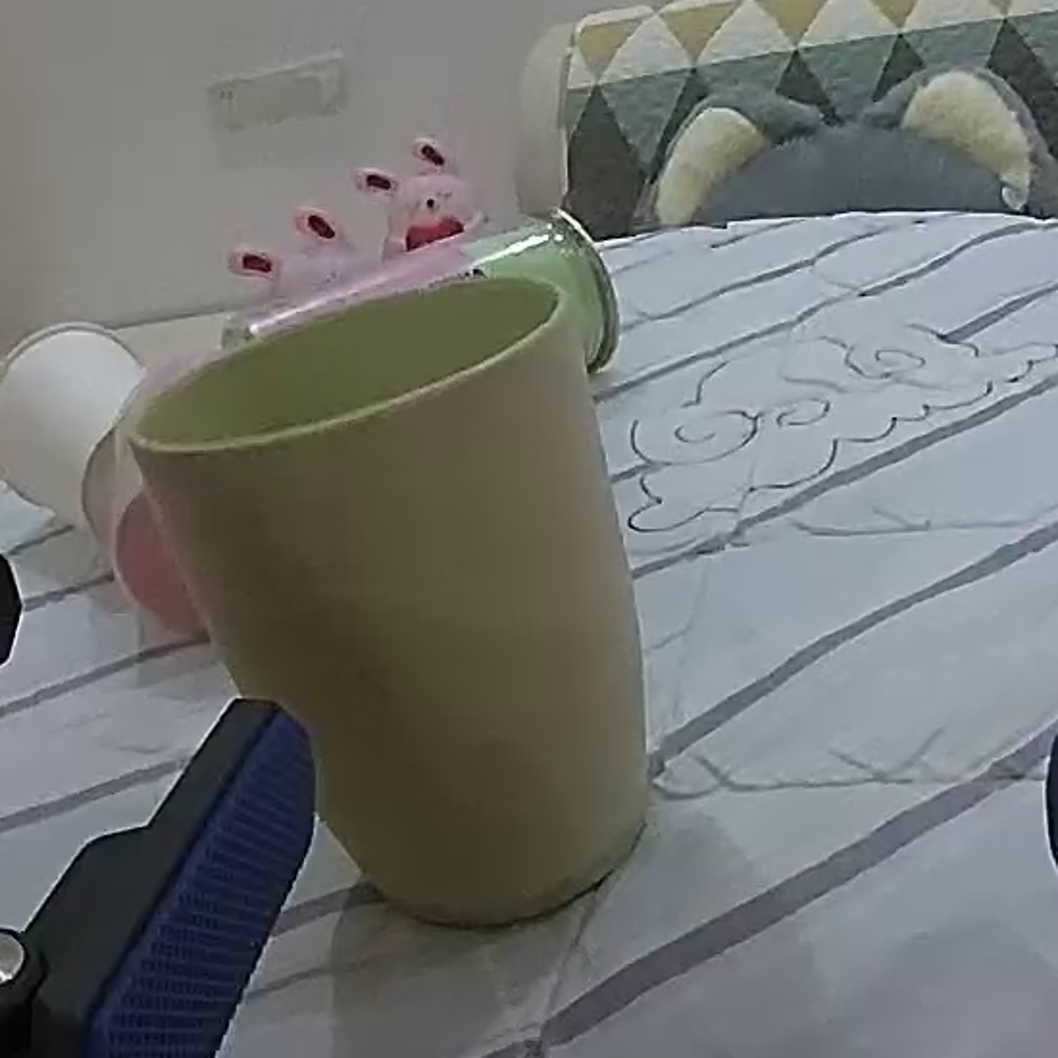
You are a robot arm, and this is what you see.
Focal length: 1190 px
**Measure the width of the light green cup at (381, 489) from the image. I need it in cm. Leave out the unit.**
6.7

**Quick question, how long is the light green cup at (381, 489) (cm)? Leave out the unit.**
11.8

